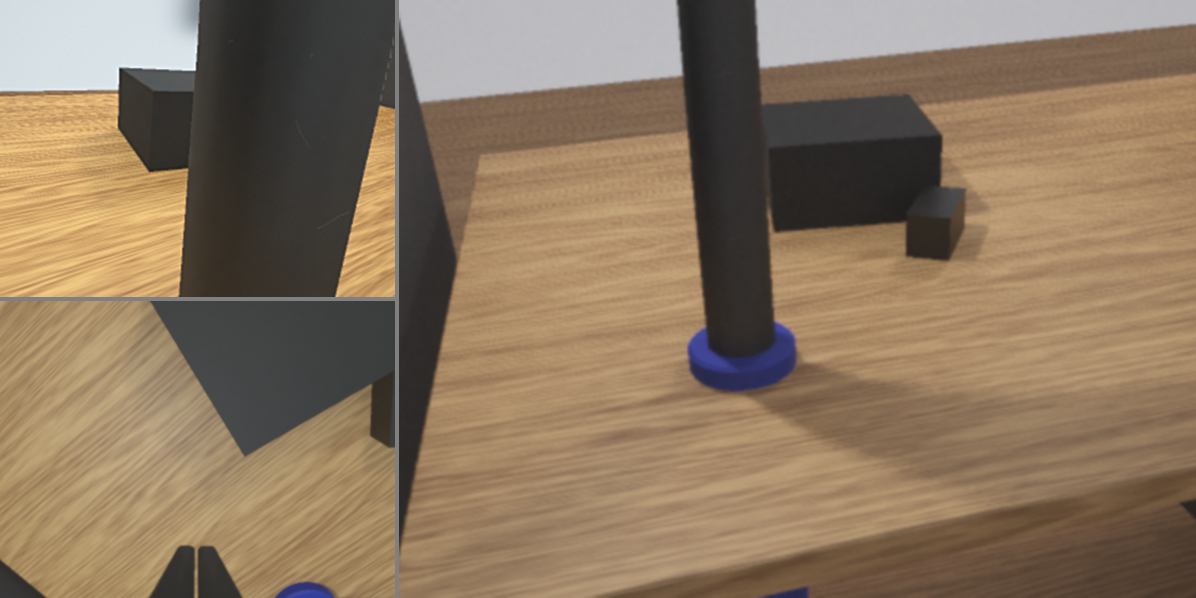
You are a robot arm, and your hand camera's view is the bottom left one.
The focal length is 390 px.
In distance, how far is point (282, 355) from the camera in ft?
1.084

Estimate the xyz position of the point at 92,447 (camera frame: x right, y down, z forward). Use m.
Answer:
(-0.123, -0.002, 0.453)

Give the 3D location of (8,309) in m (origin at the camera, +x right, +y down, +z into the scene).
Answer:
(-0.196, -0.145, 0.407)

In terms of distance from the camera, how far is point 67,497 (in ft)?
1.546

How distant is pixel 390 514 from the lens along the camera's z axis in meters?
0.488

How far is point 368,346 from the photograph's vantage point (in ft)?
1.082

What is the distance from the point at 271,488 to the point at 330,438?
8.8 cm

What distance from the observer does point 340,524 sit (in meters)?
0.491

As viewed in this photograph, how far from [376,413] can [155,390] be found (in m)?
0.244

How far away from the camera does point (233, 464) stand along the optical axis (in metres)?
0.463

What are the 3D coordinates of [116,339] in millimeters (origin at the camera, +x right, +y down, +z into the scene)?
(-87, -116, 418)

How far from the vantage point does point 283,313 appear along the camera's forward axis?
0.321 metres

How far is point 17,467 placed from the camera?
45.8 cm

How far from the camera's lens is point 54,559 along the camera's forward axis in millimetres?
497
